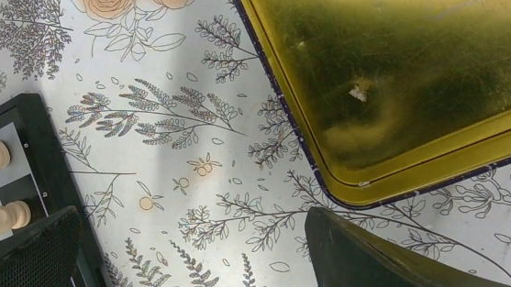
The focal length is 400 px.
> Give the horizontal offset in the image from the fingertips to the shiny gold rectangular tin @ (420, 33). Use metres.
0.097 m right
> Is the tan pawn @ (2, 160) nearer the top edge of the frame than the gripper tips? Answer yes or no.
yes
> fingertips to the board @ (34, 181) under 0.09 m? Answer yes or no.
no
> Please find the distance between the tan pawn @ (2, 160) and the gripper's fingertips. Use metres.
0.155 m
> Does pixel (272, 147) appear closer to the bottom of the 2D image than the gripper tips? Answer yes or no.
no
